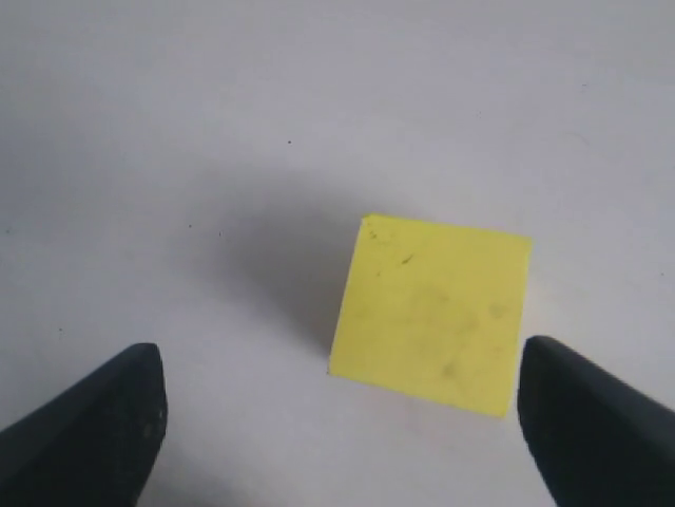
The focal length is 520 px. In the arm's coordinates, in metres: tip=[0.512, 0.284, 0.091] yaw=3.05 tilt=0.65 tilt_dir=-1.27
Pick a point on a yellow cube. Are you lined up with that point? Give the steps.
Yellow cube: at (429, 322)
Spot straight below the gripper: (386, 374)
Offset right in the image ≈ 0.014 m
Offset up in the image ≈ 0.017 m
Image right, in the arm's axes = (cos(yaw), sin(yaw)) = (cos(3.05), sin(3.05)) = (-0.996, 0.091)
Image up, in the arm's axes = (-sin(yaw), cos(yaw)) = (-0.091, -0.996)
Move = offset right · image right + offset up · image up = 0.014 · (-0.996, 0.091) + 0.017 · (-0.091, -0.996) = (-0.015, -0.016) m
Goal = tip + move = (0.512, 0.284) + (-0.015, -0.016) = (0.497, 0.268) m
Length of the move = √((-0.015)² + (-0.016)²) = 0.022 m
Lined up (within 0.02 m)? 0.022 ≥ 0.02, so no
